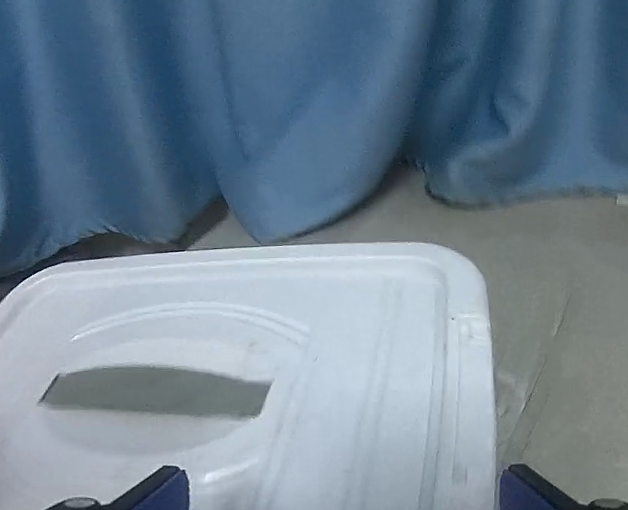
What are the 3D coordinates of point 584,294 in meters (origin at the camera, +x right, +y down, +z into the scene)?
(0.278, 0.034, 0.530)

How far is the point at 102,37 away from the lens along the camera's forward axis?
73.0 centimetres

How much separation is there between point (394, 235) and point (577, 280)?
0.234m

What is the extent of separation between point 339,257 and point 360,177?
0.393 m

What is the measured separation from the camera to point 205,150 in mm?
866

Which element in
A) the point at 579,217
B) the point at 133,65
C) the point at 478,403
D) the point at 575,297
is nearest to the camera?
the point at 478,403

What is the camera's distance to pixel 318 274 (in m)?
0.326

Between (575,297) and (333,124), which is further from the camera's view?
(333,124)

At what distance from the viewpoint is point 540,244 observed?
0.618 m

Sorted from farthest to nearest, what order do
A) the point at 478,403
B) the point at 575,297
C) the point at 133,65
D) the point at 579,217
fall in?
1. the point at 133,65
2. the point at 579,217
3. the point at 575,297
4. the point at 478,403

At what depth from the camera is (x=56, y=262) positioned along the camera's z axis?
0.950 m

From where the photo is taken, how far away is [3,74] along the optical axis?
2.508ft

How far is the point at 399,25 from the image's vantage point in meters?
0.598

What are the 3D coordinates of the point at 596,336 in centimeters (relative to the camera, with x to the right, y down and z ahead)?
(26.5, 7.0, 47.3)

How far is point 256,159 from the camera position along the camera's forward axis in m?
0.758

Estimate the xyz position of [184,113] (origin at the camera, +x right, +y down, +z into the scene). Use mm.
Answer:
(-200, -221, 833)

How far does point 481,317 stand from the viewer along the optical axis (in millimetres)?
262

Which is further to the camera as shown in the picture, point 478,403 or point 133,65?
point 133,65

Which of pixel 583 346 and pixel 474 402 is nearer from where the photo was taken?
pixel 474 402

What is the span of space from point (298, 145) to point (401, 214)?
0.162m

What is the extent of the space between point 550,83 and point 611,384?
0.383 m

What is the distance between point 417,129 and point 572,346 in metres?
0.366

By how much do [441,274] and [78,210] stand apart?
2.566 feet
